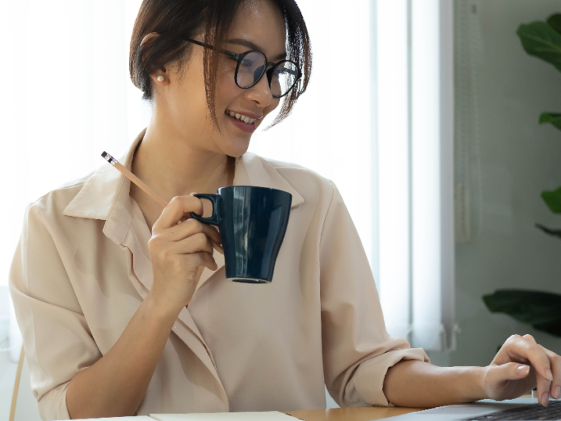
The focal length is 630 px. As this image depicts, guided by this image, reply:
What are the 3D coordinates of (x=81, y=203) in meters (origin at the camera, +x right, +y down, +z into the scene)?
(-0.32, -0.01, 1.03)

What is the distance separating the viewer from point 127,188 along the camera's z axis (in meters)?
1.05

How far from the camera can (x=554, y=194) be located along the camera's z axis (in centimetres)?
200

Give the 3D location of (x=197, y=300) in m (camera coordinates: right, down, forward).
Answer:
(-0.14, 0.15, 1.03)

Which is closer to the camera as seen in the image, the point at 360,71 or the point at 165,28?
the point at 165,28

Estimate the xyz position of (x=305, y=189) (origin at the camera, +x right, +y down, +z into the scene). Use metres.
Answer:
(0.05, -0.04, 1.17)

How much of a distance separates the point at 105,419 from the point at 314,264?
1.86 ft

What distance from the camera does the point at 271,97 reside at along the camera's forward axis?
38.8 inches

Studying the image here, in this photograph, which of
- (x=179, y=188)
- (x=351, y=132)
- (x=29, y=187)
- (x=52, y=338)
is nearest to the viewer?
(x=52, y=338)

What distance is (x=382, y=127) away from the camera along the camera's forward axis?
2.09 meters

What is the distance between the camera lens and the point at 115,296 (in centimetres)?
100

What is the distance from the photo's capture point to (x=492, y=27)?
2.38 metres

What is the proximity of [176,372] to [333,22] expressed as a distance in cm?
141

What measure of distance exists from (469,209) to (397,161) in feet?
1.41

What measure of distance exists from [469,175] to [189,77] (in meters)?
1.59

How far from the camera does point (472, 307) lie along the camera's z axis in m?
2.32

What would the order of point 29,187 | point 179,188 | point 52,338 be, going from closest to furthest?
point 52,338
point 179,188
point 29,187

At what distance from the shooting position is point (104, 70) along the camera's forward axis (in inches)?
67.9

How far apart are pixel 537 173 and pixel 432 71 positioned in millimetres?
642

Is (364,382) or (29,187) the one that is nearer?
(364,382)

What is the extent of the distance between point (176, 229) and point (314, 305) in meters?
0.45

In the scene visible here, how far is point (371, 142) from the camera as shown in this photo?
2.04 meters

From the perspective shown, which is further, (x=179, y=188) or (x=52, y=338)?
(x=179, y=188)
